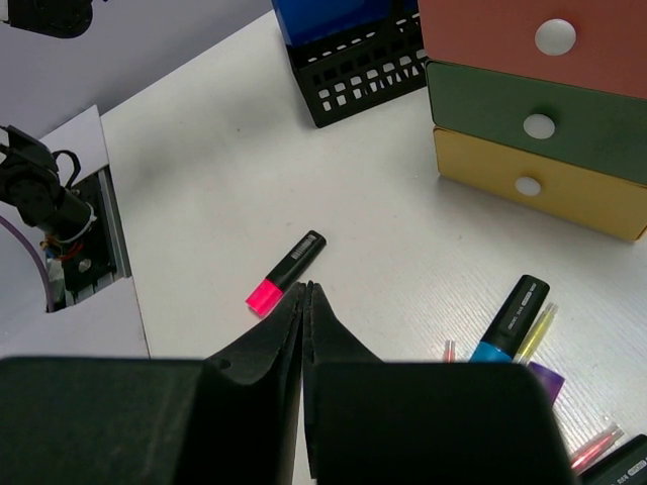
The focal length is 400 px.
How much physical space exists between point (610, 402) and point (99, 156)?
0.731m

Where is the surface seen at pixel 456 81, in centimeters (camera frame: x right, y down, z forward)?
(10.2, -12.9, 30.4)

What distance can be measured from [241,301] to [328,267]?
10.1cm

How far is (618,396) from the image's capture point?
0.287 meters

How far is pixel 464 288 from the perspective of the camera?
36.1 cm

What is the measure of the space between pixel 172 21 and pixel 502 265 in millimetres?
693

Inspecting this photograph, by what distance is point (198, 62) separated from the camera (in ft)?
2.307

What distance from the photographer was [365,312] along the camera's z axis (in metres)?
0.379

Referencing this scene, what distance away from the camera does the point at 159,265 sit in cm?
49.0

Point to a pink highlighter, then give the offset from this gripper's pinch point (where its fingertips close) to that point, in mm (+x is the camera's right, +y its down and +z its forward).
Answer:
(284,271), offset (-34, 7, 261)

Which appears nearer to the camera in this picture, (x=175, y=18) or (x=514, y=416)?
(x=514, y=416)

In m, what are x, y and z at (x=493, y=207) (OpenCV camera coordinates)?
(0.169, -0.041, 0.391)

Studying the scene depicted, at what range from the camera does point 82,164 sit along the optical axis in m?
0.649

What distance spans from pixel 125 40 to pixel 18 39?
0.155 meters

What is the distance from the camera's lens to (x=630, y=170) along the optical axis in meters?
0.275

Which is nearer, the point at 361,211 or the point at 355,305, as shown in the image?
the point at 355,305

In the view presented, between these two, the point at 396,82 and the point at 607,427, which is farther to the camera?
the point at 396,82

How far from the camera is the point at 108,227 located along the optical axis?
55.1 cm
